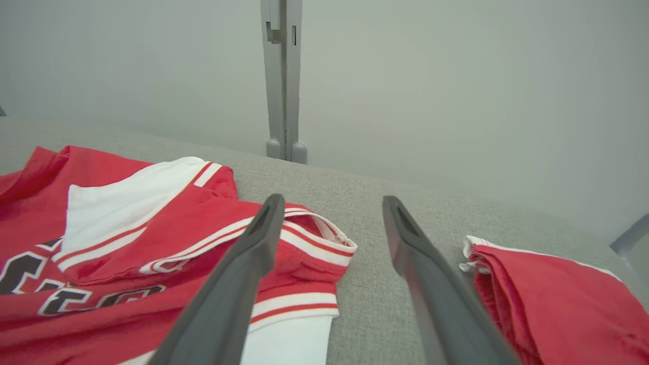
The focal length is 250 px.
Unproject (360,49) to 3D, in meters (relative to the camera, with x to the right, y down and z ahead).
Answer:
(0.075, -0.262, 0.498)

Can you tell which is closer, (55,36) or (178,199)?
(178,199)

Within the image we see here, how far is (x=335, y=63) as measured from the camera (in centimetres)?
52.2

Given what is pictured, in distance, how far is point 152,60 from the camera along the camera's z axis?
587mm

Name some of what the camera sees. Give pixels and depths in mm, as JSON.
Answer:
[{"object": "garment", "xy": [102, 244], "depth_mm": 185}]

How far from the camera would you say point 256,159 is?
364 mm

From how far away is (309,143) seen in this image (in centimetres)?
65.2

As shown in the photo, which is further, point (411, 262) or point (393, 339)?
point (393, 339)

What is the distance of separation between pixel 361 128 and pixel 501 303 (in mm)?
480

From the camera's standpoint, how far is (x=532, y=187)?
1.988 ft

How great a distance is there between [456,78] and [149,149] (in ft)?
1.83

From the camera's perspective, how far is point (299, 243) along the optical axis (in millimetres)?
184

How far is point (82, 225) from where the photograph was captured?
0.649 feet

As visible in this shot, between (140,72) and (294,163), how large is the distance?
1.791ft

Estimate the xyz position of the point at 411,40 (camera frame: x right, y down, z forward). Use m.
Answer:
(0.170, -0.268, 0.472)

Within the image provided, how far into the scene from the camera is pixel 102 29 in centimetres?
56.3

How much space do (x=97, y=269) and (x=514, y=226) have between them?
1.344 feet
